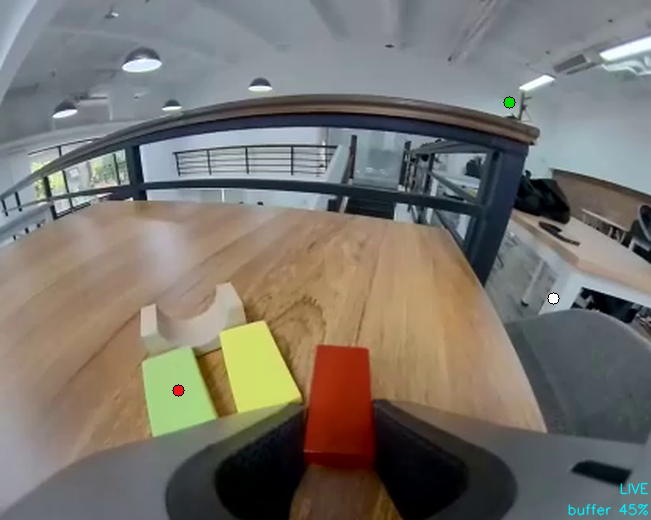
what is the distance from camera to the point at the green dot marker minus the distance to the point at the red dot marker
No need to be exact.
381 cm

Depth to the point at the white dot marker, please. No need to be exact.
46 cm

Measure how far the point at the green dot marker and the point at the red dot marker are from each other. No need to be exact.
662 cm

